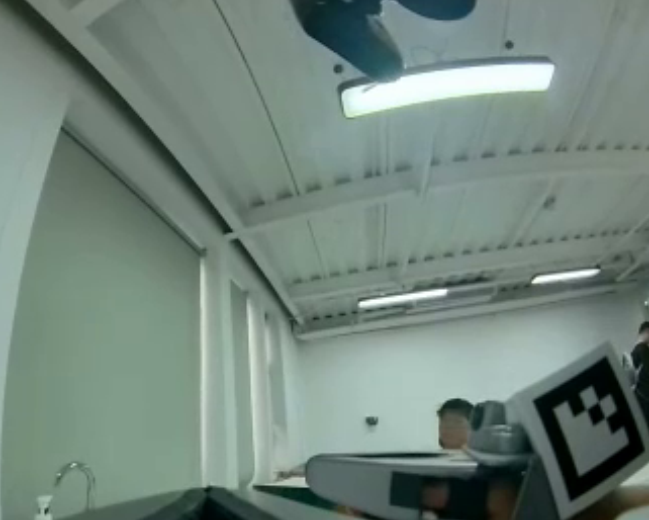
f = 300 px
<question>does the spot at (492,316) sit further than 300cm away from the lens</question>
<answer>Yes</answer>
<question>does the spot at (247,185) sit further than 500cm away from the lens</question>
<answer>No</answer>
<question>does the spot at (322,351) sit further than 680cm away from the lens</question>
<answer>No</answer>
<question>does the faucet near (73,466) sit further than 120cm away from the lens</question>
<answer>No</answer>
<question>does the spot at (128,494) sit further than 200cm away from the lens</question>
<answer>No</answer>
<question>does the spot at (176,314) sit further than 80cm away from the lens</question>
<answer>Yes</answer>
